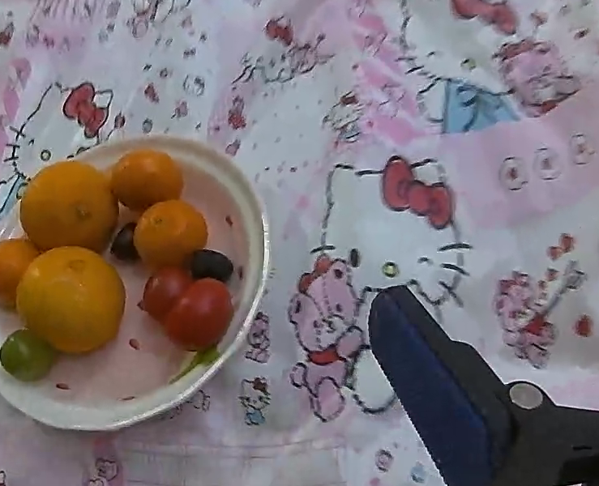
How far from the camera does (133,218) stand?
0.993ft

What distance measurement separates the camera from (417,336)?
10.1cm

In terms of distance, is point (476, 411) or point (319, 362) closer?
point (476, 411)

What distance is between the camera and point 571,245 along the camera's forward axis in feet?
0.771

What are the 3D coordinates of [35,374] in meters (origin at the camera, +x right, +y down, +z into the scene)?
(-0.143, 0.081, 0.249)

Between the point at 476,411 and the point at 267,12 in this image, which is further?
the point at 267,12

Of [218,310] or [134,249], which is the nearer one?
[218,310]

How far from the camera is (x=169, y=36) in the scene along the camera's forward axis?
0.358 m

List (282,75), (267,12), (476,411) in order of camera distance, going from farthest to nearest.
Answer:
(267,12) → (282,75) → (476,411)

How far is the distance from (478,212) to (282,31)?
0.641 feet

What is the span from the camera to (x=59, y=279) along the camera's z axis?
24.3 cm

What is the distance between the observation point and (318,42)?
0.340 m

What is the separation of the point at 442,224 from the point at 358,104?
0.311 feet

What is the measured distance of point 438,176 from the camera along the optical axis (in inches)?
10.61

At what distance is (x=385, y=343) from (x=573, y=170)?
198 millimetres

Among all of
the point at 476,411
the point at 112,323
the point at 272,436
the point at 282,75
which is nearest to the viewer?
the point at 476,411

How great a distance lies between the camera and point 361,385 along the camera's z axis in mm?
233

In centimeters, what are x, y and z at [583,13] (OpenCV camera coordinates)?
(19.9, -13.3, 26.8)

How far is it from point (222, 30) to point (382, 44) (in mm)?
129

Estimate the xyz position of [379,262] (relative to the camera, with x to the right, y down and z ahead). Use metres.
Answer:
(0.041, 0.011, 0.251)

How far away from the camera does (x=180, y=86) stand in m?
0.342

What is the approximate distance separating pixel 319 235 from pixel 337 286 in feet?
0.112

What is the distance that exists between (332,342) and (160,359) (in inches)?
3.77
